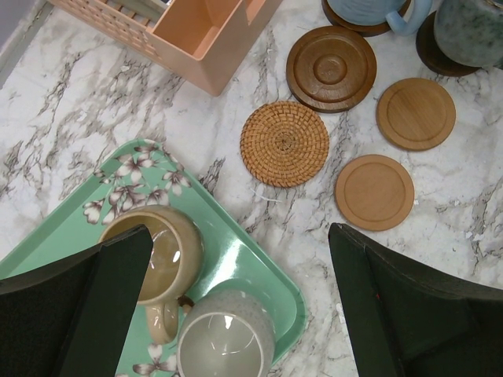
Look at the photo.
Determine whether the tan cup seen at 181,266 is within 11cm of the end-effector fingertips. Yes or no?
No
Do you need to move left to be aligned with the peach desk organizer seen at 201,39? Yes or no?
Yes
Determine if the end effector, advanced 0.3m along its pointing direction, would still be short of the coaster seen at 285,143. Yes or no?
No
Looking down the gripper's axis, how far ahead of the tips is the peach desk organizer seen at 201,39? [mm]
Looks like 327mm.
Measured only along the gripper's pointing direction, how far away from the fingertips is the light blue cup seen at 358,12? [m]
0.307m or so.
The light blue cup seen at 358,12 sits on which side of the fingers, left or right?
Right, no doubt.
